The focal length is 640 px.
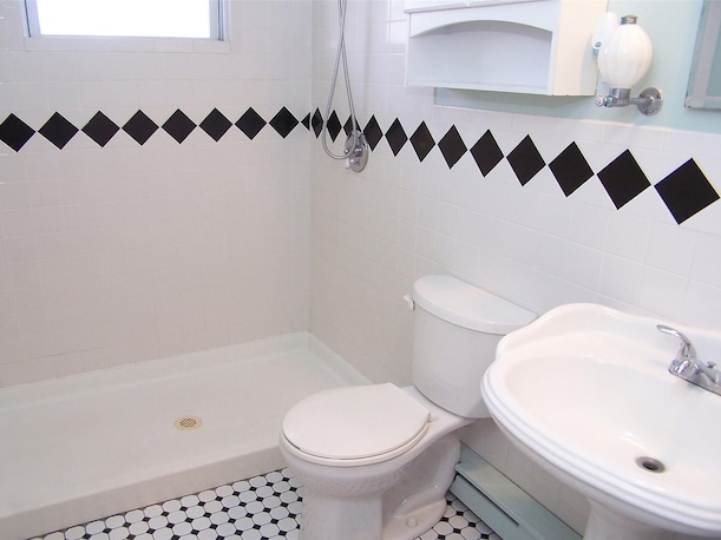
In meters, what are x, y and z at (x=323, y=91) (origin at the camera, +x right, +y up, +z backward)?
(-0.15, 0.75, -2.66)

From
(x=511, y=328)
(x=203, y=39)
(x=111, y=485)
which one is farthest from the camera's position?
(x=203, y=39)

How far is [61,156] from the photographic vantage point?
2376 millimetres

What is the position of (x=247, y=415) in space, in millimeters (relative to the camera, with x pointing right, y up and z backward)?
(-445, -572, -2492)

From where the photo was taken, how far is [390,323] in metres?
2.44

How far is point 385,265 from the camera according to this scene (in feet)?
7.94

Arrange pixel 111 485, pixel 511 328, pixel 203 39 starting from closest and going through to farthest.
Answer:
1. pixel 511 328
2. pixel 111 485
3. pixel 203 39

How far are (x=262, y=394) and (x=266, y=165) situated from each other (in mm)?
979

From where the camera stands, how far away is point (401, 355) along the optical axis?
2.40m

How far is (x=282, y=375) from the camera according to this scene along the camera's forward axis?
2836 millimetres

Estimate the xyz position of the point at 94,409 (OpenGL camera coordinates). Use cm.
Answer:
(-105, -55, -252)

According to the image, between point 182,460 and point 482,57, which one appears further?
point 182,460

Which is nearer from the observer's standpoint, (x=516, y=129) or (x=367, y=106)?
(x=516, y=129)

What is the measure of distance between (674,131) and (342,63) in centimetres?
144

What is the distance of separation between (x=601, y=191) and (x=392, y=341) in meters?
1.12

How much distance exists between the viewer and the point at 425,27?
1.76 m

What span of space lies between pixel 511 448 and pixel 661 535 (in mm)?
555

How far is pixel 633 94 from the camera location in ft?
4.64

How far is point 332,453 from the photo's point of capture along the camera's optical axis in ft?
5.41

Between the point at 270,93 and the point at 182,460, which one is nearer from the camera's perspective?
the point at 182,460

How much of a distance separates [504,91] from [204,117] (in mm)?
1389

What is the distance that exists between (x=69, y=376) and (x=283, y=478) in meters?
1.04

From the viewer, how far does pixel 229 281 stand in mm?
2833
